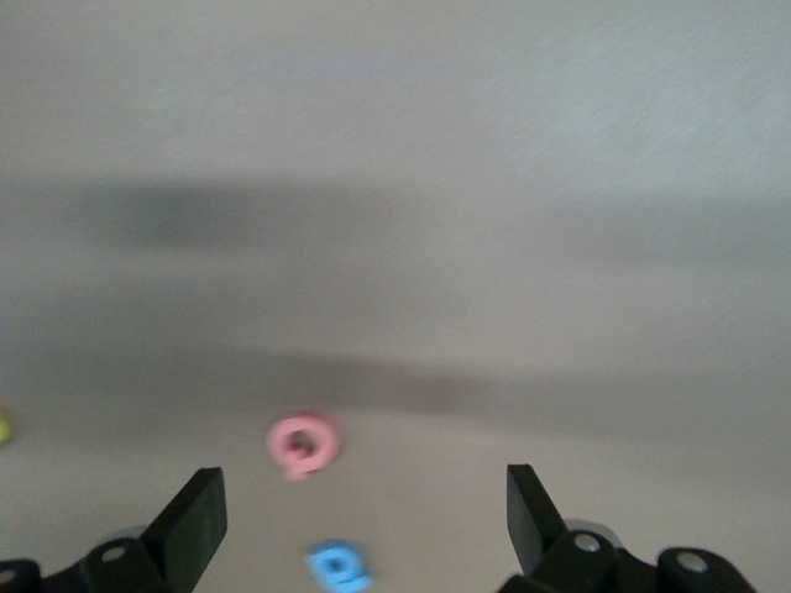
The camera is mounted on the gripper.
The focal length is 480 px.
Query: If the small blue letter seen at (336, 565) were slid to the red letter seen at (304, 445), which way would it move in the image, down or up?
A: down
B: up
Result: B
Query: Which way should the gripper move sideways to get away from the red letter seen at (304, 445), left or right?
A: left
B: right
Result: B
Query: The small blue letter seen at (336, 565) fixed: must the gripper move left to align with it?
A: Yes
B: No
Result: A
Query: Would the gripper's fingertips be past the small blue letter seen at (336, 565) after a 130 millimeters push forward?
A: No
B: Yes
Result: B
